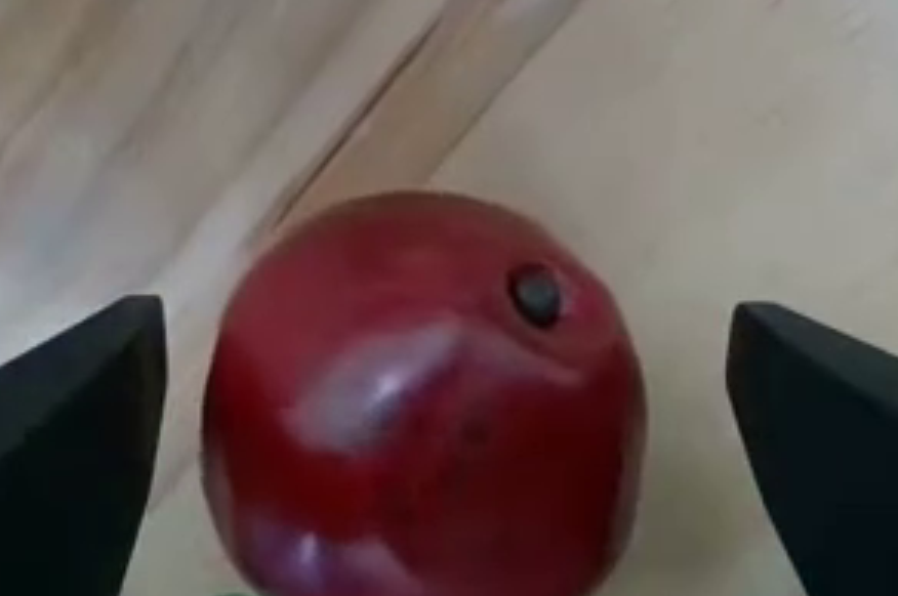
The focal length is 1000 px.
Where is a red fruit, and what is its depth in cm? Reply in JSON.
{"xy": [419, 422], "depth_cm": 9.0}
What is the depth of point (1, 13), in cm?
11.4
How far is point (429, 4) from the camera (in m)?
0.114
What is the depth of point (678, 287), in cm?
12.9
